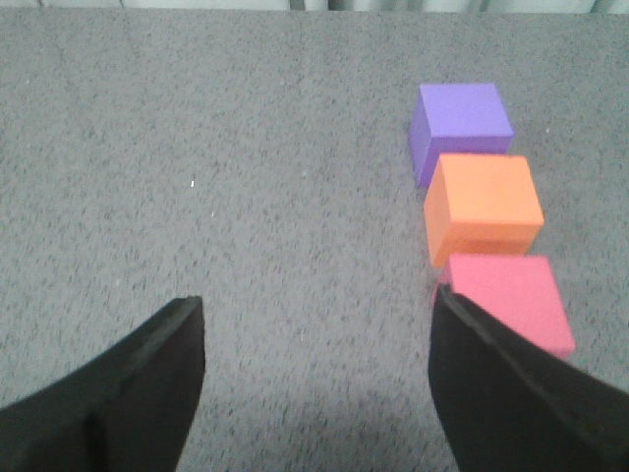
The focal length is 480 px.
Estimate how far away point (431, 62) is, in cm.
49.9
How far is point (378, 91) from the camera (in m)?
0.472
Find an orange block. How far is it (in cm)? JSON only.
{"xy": [482, 206], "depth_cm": 31.0}
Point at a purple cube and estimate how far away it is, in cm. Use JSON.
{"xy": [459, 117], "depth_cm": 36.5}
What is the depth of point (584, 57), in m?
0.502
